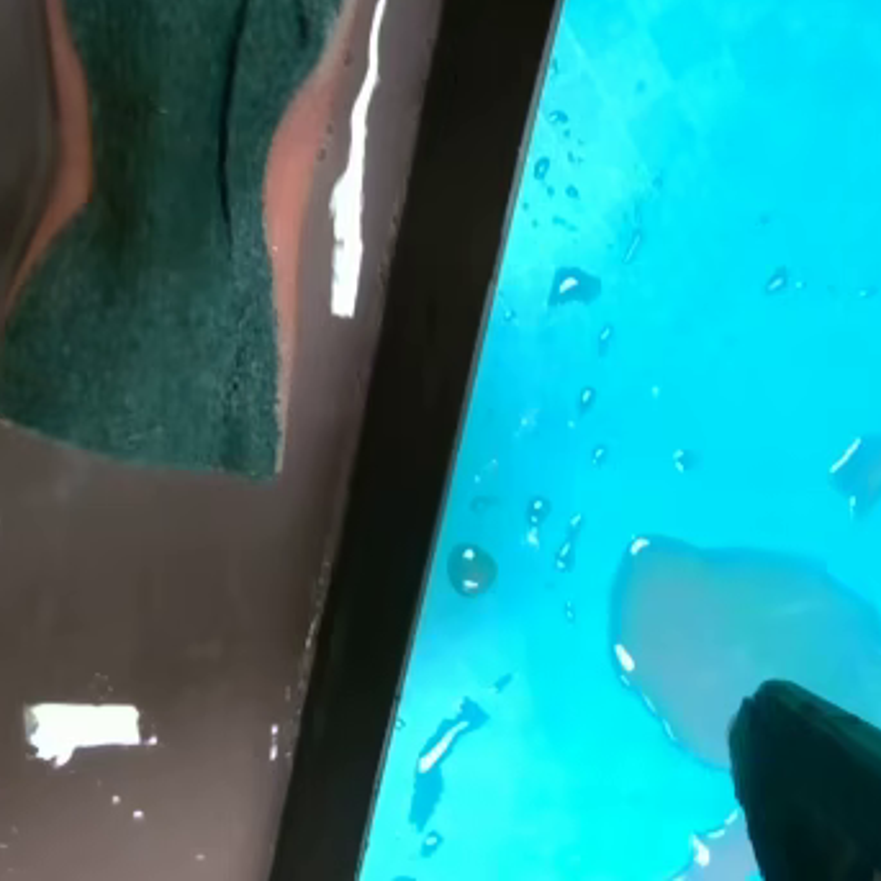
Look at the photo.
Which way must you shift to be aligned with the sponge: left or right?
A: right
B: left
B
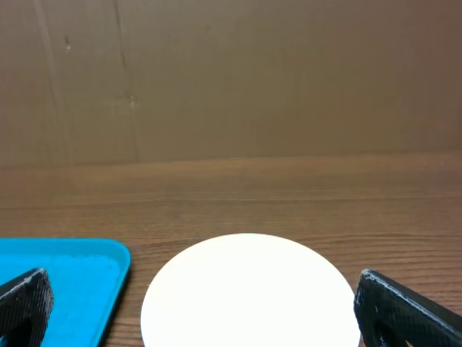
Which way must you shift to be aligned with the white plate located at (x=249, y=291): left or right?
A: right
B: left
A
